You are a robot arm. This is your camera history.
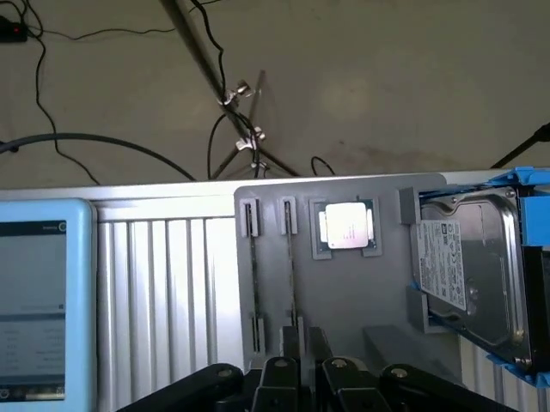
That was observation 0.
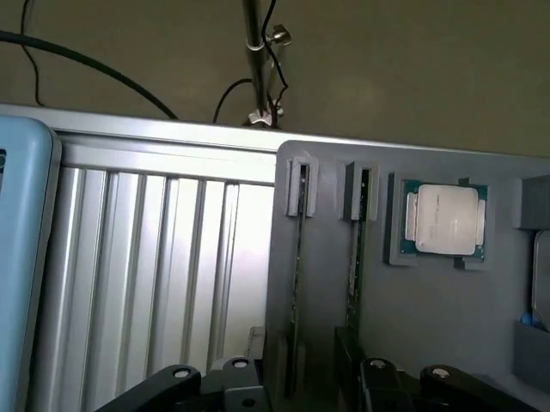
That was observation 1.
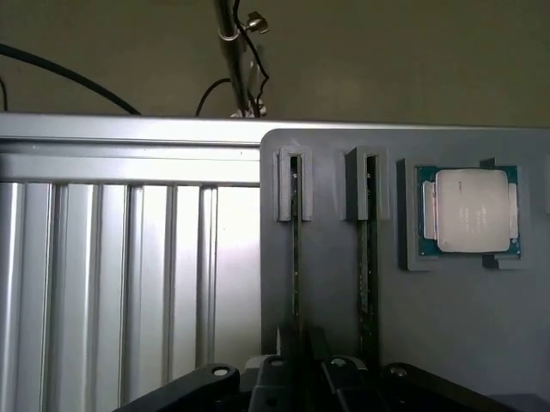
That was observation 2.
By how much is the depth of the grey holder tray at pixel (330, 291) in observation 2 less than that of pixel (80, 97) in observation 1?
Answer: 911 millimetres
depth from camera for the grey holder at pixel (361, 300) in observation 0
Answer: 325 millimetres
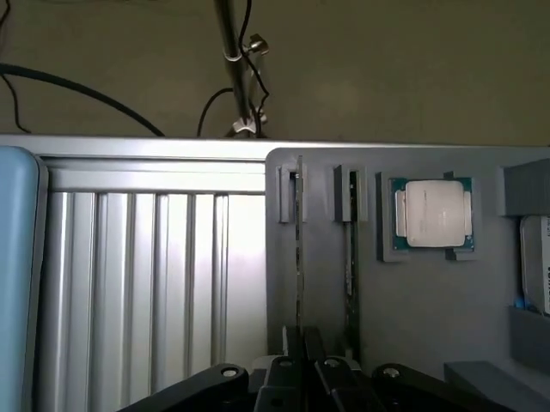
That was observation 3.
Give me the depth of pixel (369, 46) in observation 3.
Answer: 1143 millimetres
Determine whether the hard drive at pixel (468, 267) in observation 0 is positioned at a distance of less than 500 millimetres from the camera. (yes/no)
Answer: Yes
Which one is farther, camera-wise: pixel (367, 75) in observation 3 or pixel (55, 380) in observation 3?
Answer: Pixel (367, 75) in observation 3
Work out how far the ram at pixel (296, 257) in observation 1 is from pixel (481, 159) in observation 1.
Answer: 139 millimetres
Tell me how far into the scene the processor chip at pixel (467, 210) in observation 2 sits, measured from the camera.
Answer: 168 millimetres
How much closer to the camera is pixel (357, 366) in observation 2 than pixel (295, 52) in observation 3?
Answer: 1018 millimetres
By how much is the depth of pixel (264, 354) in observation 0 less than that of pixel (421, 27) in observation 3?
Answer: 851 millimetres
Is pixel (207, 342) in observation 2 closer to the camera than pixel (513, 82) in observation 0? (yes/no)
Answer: Yes
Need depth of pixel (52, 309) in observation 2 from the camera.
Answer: 181 millimetres
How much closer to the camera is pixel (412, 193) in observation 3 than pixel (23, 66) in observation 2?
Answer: 829 millimetres
